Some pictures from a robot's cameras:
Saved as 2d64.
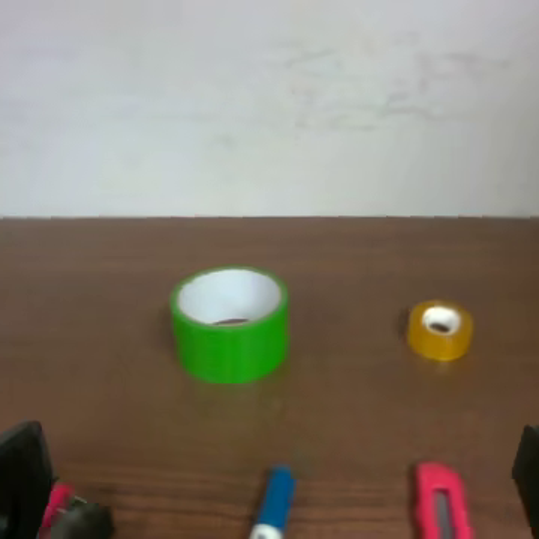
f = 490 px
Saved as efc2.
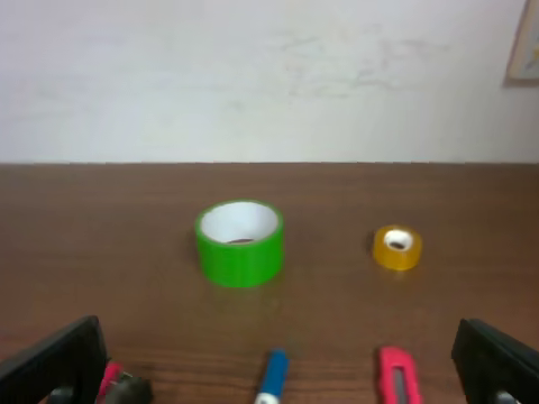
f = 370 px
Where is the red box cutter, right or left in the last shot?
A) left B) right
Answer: B
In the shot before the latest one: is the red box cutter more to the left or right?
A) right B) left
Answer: A
